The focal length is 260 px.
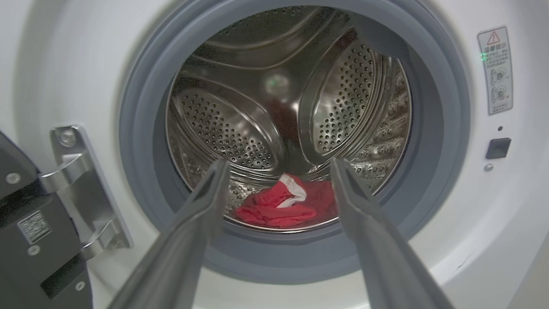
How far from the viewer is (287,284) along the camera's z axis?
1.114 ft

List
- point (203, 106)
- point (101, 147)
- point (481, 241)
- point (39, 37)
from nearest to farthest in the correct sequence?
point (39, 37) → point (101, 147) → point (481, 241) → point (203, 106)

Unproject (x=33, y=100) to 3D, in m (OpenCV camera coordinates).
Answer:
(-0.197, -0.044, 0.213)

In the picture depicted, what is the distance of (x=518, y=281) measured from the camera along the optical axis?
334 mm

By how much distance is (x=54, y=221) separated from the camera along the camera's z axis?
213mm

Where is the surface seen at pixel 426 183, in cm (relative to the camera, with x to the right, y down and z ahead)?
(16.9, 3.3, 28.1)

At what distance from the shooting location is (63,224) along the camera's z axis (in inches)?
8.66

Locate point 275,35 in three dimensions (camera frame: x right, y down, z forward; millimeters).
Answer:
(2, -249, 540)

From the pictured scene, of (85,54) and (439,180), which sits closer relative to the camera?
(85,54)

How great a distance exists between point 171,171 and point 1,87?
0.540 ft

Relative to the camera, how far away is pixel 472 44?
0.685ft

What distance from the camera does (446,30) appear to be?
0.204 meters

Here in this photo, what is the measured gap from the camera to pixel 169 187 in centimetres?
29.2

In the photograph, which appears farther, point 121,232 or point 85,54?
point 121,232

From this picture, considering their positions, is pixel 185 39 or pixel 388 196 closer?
pixel 185 39

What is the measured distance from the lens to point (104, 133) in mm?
236

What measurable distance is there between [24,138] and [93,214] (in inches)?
3.62

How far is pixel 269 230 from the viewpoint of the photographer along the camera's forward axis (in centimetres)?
40.5

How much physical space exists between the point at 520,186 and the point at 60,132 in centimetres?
46.1

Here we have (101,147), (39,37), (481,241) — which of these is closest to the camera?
(39,37)

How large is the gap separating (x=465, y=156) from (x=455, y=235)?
0.371 feet

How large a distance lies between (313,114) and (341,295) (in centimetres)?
40.8

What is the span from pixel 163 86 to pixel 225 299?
282mm
